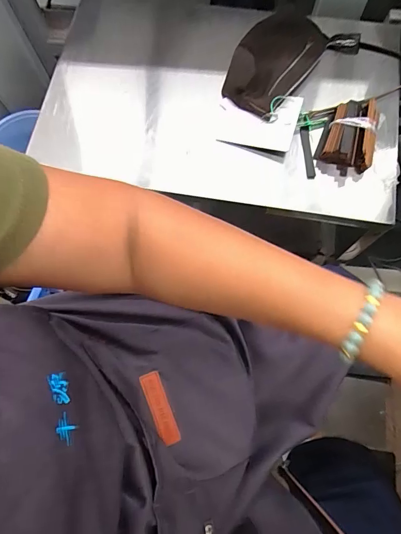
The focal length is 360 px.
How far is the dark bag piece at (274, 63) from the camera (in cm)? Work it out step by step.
Opposite edges: (307, 17), (234, 105)
Real span ~ 22.6 cm
Span in the image = sqrt((307 - 234)**2 + (105 - 17)**2) = 114 px
Distance = focal length * real span / span in the image = 360 * 22.6 / 114 = 71.4 cm
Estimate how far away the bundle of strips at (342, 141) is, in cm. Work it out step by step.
Opposite edges: (345, 102), (345, 174)
Real span ~ 13.2 cm
Span in the image = 174 - 102 = 72 px
Distance = focal length * real span / span in the image = 360 * 13.2 / 72 = 66.0 cm
